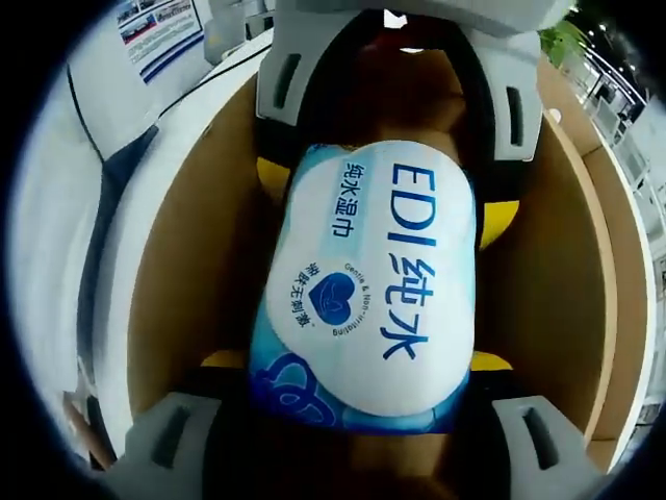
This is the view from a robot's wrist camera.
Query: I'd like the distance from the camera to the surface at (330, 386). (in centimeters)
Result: roughly 6.2 centimeters
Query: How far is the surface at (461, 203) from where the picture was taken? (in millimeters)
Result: roughly 84 millimeters
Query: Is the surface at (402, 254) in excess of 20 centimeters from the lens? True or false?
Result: false
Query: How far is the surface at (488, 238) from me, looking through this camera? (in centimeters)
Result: roughly 10.7 centimeters
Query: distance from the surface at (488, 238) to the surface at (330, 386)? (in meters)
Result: roughly 0.110 meters
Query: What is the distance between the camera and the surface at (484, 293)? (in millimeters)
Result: roughly 120 millimeters
